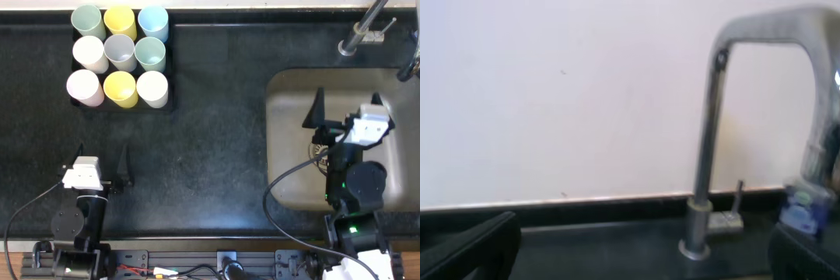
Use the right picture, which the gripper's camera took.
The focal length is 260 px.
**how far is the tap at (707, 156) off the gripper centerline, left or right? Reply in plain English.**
The TCP must translate sideways to align with the tap at (707, 156), by 85 millimetres to the right.

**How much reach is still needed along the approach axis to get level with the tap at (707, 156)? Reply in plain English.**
Moving straight along its axis, the tool tip reaches the level of the tap at (707, 156) after 237 millimetres.

